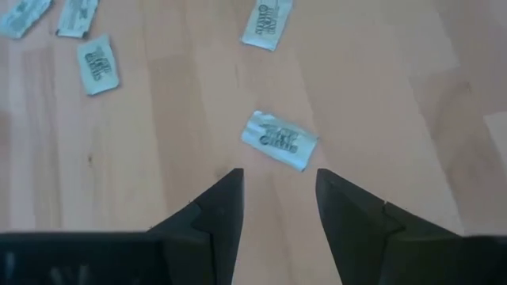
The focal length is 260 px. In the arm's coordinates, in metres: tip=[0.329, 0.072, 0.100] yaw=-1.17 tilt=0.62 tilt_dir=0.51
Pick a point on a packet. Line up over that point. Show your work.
Packet: at (276, 138)
Spot straight below the gripper: (276, 197)
Offset right in the image ≈ 0.001 m
Offset up in the image ≈ 0.051 m
Image right, in the arm's axes = (cos(yaw), sin(yaw)) = (cos(-1.17), sin(-1.17)) = (0.390, -0.921)
Image up, in the arm's axes = (-sin(yaw), cos(yaw)) = (0.921, 0.390)
Move = offset right × image right + offset up × image up = 0.001 × (0.390, -0.921) + 0.051 × (0.921, 0.390) = (0.047, 0.019) m
Target = tip + move = (0.329, 0.072) + (0.047, 0.019) = (0.376, 0.091) m
Length of the move = √(0.047² + 0.019²) = 0.051 m
Lined up to begin with (within 0.02 m)? 0.051 ≥ 0.02, so no
